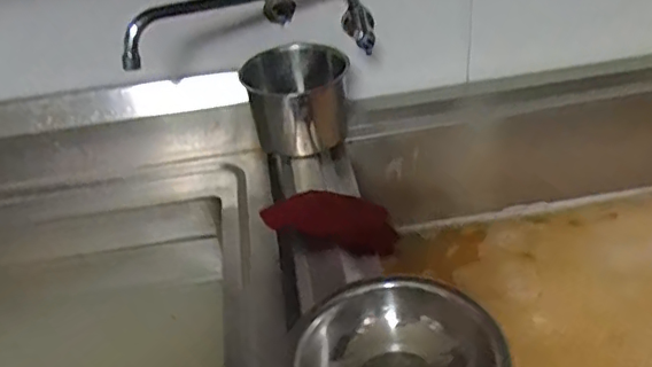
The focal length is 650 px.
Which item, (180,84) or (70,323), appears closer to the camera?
(180,84)

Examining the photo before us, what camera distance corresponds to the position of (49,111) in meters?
1.022

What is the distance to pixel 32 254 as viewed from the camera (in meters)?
1.036

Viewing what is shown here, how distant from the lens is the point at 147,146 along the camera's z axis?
40.03 inches

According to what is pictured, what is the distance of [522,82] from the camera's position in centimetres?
101.9

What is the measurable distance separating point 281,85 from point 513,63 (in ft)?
1.318

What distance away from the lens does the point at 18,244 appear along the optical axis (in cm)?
102.9

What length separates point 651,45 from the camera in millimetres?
1109

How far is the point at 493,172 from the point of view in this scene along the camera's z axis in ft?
3.689

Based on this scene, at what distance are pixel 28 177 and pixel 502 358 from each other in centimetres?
76.7

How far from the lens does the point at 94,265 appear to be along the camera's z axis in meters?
1.035

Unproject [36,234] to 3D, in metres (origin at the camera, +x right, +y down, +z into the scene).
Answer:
(-0.459, 0.081, 1.026)

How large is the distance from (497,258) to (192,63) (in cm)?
55.6

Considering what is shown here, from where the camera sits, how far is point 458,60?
106.0cm

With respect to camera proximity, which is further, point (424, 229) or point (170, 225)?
point (424, 229)

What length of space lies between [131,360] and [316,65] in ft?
2.171

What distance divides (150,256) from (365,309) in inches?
20.38

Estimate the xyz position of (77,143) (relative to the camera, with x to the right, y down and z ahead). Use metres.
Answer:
(-0.375, -0.060, 0.976)

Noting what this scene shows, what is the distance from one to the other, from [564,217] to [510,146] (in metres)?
0.148

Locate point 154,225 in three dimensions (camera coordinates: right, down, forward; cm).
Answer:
(-25.7, 6.3, 97.1)

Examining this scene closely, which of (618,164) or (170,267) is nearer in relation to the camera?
(170,267)
